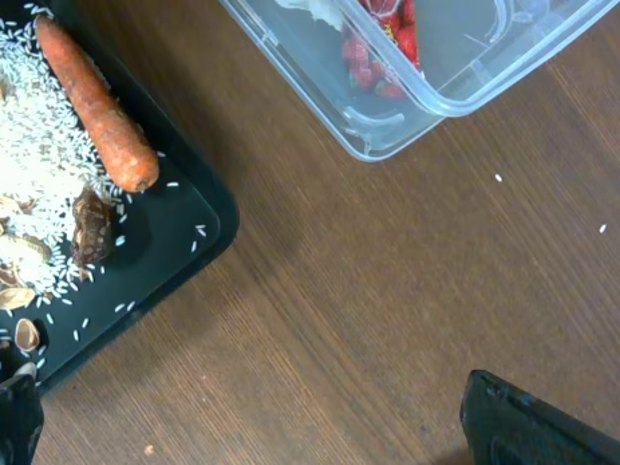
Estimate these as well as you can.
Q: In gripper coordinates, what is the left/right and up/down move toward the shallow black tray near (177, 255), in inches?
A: The in-plane displacement from the gripper axis to the shallow black tray near (177, 255) amounts to 1.9in to the left and 2.3in down.
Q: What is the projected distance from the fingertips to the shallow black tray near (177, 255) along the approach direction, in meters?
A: About 0.176m, forward only.
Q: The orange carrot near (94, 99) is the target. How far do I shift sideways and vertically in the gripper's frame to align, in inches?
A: To line the gripper up with the orange carrot near (94, 99) in its own frame, it should move 3.8in to the left and 1.4in up.
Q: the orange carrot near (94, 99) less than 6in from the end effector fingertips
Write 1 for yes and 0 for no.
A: 0
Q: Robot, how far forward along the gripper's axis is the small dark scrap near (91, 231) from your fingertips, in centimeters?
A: Looks like 16.3cm.
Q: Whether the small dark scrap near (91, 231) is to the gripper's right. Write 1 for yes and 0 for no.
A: 0
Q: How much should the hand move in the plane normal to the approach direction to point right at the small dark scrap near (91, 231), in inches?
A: In the gripper's own frame, pointing the fingers straight at the small dark scrap near (91, 231) calls for a shift of 3.8in to the left and 1.4in down.
